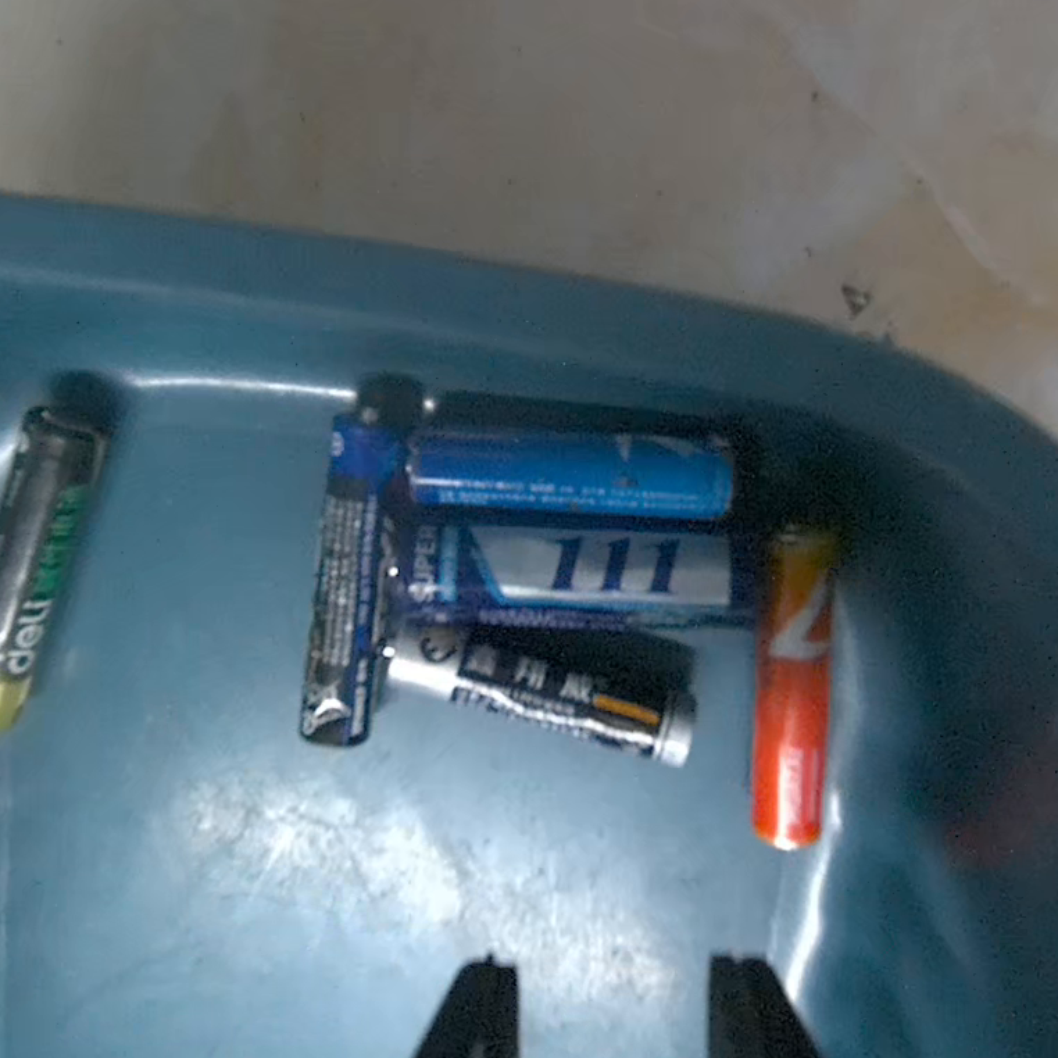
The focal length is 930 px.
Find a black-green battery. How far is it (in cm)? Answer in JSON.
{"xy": [39, 521], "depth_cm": 12.4}
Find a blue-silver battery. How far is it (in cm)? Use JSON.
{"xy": [622, 475], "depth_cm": 12.1}
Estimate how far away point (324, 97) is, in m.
0.124
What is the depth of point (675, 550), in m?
0.122
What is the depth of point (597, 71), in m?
0.124
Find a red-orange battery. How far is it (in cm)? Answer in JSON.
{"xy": [799, 550], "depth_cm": 12.4}
